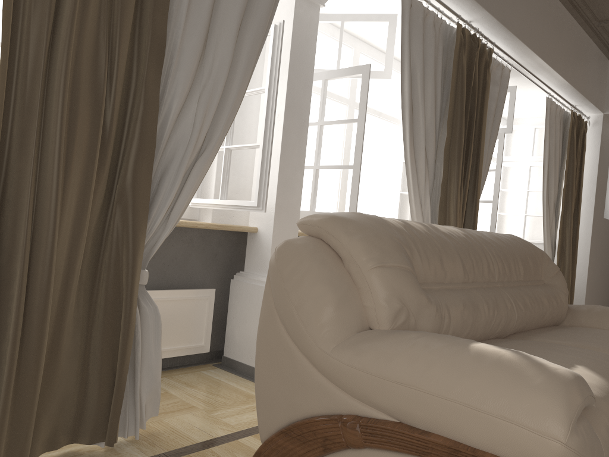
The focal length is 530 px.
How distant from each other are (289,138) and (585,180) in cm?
404

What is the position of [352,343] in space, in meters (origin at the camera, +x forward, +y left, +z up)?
(1.52, -0.14, -0.33)

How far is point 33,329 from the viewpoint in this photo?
5.00 feet

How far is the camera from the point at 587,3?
4.37 metres

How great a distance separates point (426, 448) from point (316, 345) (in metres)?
0.43

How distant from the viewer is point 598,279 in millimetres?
5803

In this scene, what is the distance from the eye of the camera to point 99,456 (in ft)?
5.76

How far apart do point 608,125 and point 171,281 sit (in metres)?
5.06

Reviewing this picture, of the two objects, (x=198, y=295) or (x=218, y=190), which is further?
(x=218, y=190)

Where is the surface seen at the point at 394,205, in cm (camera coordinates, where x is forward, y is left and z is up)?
(455, -78, 20)

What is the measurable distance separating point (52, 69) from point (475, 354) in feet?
4.69

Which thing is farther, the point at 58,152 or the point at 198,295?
the point at 198,295

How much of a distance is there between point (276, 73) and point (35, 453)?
1.81 metres

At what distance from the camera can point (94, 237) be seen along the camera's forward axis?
1768 millimetres

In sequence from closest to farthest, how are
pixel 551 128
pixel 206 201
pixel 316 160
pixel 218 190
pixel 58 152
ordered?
pixel 58 152, pixel 206 201, pixel 218 190, pixel 316 160, pixel 551 128

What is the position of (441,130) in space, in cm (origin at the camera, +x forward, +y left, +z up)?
(342, -89, 64)

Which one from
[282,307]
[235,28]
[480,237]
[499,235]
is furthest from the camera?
[499,235]

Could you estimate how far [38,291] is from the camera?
60.1 inches

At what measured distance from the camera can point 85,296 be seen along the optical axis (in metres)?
1.78

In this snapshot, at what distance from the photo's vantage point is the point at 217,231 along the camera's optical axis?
3.03 meters

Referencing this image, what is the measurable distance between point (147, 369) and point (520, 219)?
5.09 m

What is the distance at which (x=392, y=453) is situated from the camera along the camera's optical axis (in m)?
1.38

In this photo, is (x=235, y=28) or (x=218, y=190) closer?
(x=235, y=28)
